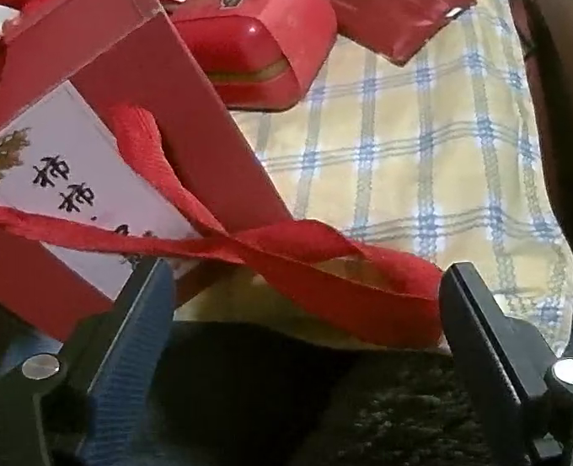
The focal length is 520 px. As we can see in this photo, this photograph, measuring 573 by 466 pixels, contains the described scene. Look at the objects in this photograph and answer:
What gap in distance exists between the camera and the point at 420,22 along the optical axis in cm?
26.4

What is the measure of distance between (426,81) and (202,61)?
118 mm

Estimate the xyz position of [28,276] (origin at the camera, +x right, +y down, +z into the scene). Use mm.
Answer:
(-106, 22, 195)

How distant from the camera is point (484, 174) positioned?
205mm

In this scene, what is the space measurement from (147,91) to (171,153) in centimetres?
2.5

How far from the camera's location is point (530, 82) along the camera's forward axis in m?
0.344

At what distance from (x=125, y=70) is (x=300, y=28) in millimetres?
133

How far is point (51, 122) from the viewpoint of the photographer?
15.6 cm

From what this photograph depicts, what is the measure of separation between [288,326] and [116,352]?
0.453 feet

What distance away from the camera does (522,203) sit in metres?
0.204

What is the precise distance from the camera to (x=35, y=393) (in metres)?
0.074

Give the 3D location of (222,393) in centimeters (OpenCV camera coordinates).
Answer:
(-2.8, 7.2, 22.3)

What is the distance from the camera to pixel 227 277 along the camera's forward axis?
0.759 feet

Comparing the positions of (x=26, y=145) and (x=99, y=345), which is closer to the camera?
(x=99, y=345)

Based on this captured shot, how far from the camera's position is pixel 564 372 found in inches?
2.97

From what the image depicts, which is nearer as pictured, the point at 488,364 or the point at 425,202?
the point at 488,364

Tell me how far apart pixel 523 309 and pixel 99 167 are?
6.27 inches

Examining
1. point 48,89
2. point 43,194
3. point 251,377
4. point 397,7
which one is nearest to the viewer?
point 48,89

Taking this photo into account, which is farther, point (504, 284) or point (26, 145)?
point (504, 284)

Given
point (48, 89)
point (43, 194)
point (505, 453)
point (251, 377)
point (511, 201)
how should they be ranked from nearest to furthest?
point (505, 453) < point (48, 89) < point (43, 194) < point (511, 201) < point (251, 377)

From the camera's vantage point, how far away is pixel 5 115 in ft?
0.503

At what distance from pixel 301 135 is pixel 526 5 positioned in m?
0.294

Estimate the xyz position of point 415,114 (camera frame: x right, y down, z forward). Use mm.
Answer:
(63, -56, 240)
